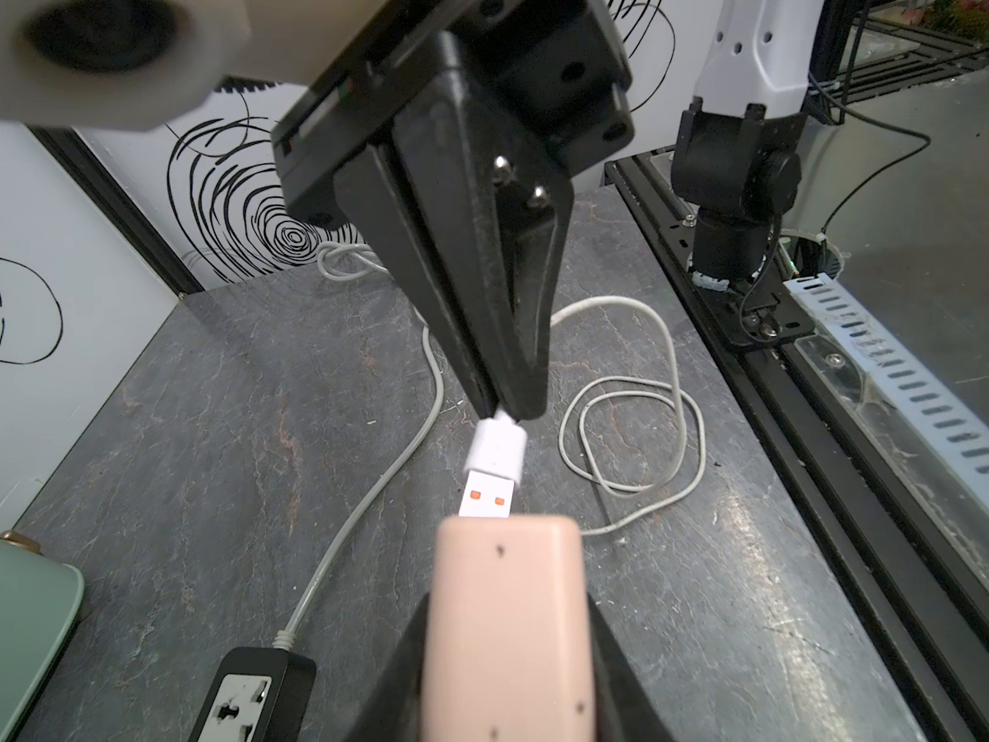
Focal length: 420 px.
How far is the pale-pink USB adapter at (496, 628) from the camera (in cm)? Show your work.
Physical span: about 2.6 cm
Edge pixels: (426, 628), (591, 628)
Span in the image = 591 - 426 = 165 px
Distance = focal length * physical span / span in the image = 420 * 2.6 / 165 = 6.6 cm
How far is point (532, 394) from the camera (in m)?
0.121
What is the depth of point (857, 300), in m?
0.362
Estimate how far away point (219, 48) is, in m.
0.066
